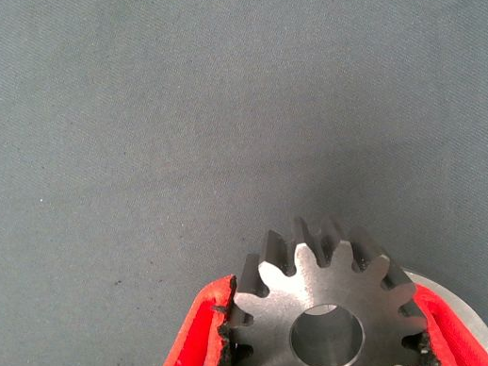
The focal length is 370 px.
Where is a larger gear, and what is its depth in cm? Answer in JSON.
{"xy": [325, 314], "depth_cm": 8.6}
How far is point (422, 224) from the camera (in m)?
0.169
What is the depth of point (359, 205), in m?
0.168
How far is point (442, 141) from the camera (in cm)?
16.6
